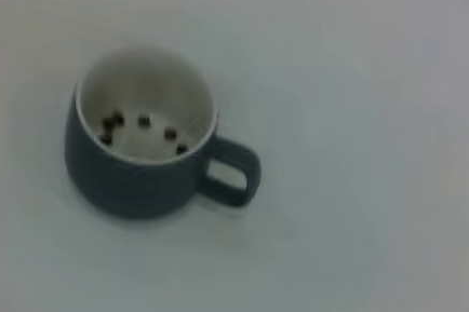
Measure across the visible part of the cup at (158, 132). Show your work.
True size ≈ 10.4 cm
Edge pixels: (147, 52), (169, 212)
Size in pixels = sqrt((169 - 147)^2 + (212 - 52)^2) = 162 px
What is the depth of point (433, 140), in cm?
50.5
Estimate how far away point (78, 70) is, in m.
0.481
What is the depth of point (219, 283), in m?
0.440
